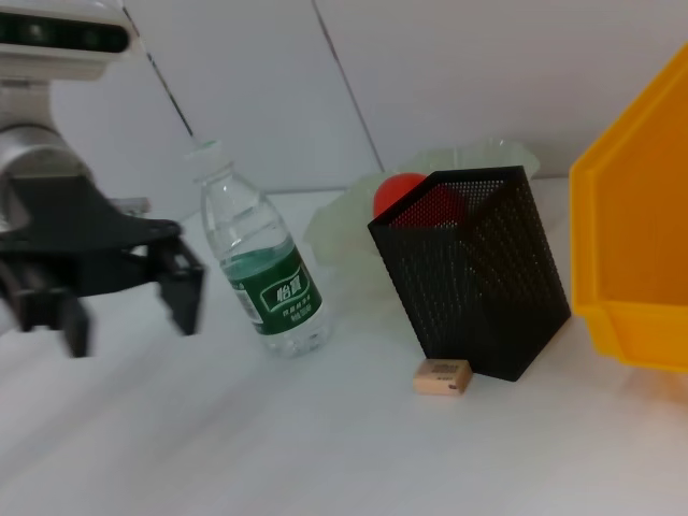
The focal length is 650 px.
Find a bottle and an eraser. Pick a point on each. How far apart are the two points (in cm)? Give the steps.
Bottle: at (263, 274), depth ≈ 48.5 cm
Eraser: at (442, 376), depth ≈ 40.3 cm
Difference across the image ≈ 13.6 cm
Depth difference = 48.5 - 40.3 = 8.2 cm
Total distance = √(difference across the image² + depth difference²) = √(13.6² + 8.2²) = 15.9 cm
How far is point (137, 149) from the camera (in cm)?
100.1
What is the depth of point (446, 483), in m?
0.343
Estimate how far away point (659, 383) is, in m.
0.347
